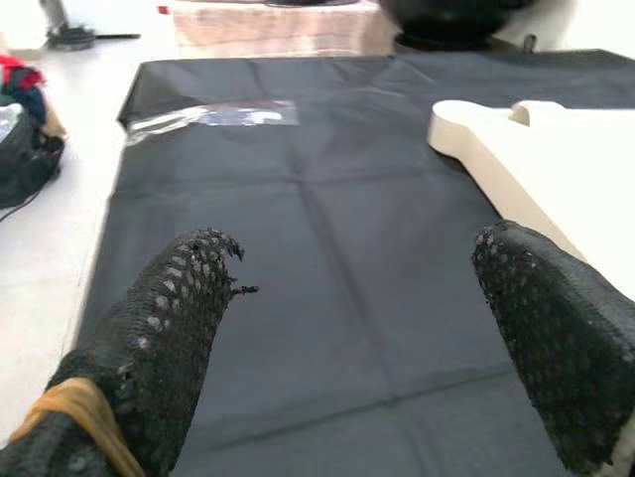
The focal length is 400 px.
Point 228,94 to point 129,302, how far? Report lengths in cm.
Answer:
They're about 41.2 centimetres apart.
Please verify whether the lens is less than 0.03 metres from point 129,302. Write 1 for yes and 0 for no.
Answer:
0
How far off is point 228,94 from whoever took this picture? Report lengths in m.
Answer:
Approximately 0.438 metres.
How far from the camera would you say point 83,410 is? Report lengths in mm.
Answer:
Roughly 55 millimetres.
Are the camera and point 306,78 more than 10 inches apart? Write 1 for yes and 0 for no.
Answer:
1
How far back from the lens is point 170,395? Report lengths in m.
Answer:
Maybe 0.065 metres.
